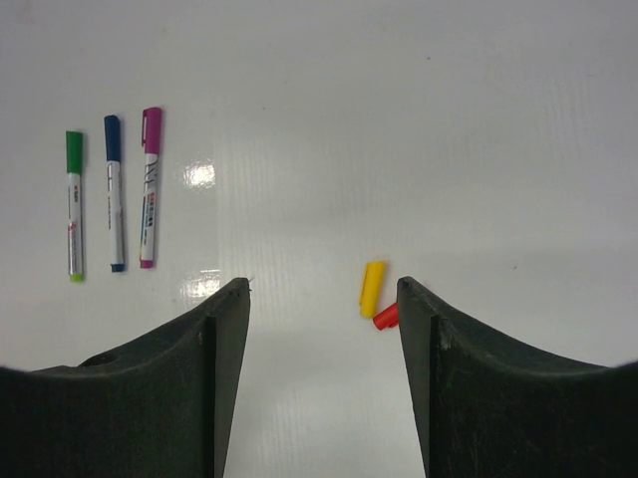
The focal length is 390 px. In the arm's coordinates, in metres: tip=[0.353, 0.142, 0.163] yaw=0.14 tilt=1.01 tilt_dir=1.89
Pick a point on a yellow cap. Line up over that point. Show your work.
Yellow cap: at (373, 278)
Where the gripper would land: (378, 282)
Offset right in the image: about -0.004 m
Offset up in the image: about 0.004 m
Image right, in the arm's axes = (cos(yaw), sin(yaw)) = (cos(0.14), sin(0.14)) = (0.990, 0.140)
Image up, in the arm's axes = (-sin(yaw), cos(yaw)) = (-0.140, 0.990)
Move = offset right * image right + offset up * image up = -0.004 * (0.990, 0.140) + 0.004 * (-0.140, 0.990) = (-0.005, 0.003) m
Target = tip + move = (0.353, 0.142) + (-0.005, 0.003) = (0.348, 0.145) m
Distance to move = sqrt((-0.005)^2 + 0.003^2) = 0.006 m
Lined up already (within 0.02 m)? 0.006 < 0.02, so yes
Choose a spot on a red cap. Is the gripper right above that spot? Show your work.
Red cap: at (384, 319)
Where the gripper would land: (378, 282)
Offset right in the image: about 0.003 m
Offset up in the image: about -0.026 m
Image right, in the arm's axes = (cos(yaw), sin(yaw)) = (cos(0.14), sin(0.14)) = (0.990, 0.140)
Image up, in the arm's axes = (-sin(yaw), cos(yaw)) = (-0.140, 0.990)
Move = offset right * image right + offset up * image up = 0.003 * (0.990, 0.140) + (-0.026) * (-0.140, 0.990) = (0.007, -0.025) m
Target = tip + move = (0.353, 0.142) + (0.007, -0.025) = (0.360, 0.117) m
Distance to move = sqrt(0.007^2 + (-0.025)^2) = 0.026 m
Lined up (within 0.02 m)? 0.026 >= 0.02, so no
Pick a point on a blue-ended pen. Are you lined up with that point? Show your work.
Blue-ended pen: at (112, 121)
Where the gripper would land: (378, 282)
Offset right in the image: about -0.235 m
Offset up in the image: about 0.144 m
Image right, in the arm's axes = (cos(yaw), sin(yaw)) = (cos(0.14), sin(0.14)) = (0.990, 0.140)
Image up, in the arm's axes = (-sin(yaw), cos(yaw)) = (-0.140, 0.990)
Move = offset right * image right + offset up * image up = -0.235 * (0.990, 0.140) + 0.144 * (-0.140, 0.990) = (-0.253, 0.110) m
Target = tip + move = (0.353, 0.142) + (-0.253, 0.110) = (0.100, 0.252) m
Distance to move = sqrt((-0.253)^2 + 0.110^2) = 0.276 m
Lined up (within 0.02 m)? 0.276 >= 0.02, so no
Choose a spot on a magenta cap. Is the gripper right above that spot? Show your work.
Magenta cap: at (152, 115)
Where the gripper would land: (378, 282)
Offset right in the image: about -0.192 m
Offset up in the image: about 0.146 m
Image right, in the arm's axes = (cos(yaw), sin(yaw)) = (cos(0.14), sin(0.14)) = (0.990, 0.140)
Image up, in the arm's axes = (-sin(yaw), cos(yaw)) = (-0.140, 0.990)
Move = offset right * image right + offset up * image up = -0.192 * (0.990, 0.140) + 0.146 * (-0.140, 0.990) = (-0.211, 0.118) m
Target = tip + move = (0.353, 0.142) + (-0.211, 0.118) = (0.142, 0.260) m
Distance to move = sqrt((-0.211)^2 + 0.118^2) = 0.242 m
Lined up (within 0.02 m)? 0.242 >= 0.02, so no
